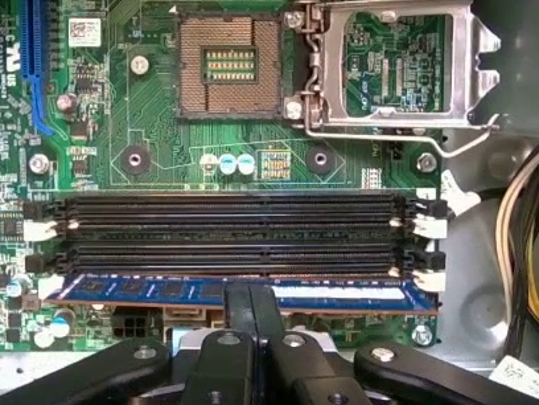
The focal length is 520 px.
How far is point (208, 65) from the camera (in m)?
0.210
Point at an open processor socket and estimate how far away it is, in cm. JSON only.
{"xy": [227, 65], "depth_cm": 21.0}
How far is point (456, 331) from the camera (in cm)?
22.9
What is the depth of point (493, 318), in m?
0.230
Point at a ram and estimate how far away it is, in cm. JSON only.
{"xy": [186, 290], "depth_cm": 19.2}
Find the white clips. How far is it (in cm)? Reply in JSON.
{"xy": [427, 226], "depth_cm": 19.8}
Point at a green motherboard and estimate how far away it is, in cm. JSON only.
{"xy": [134, 121], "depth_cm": 21.2}
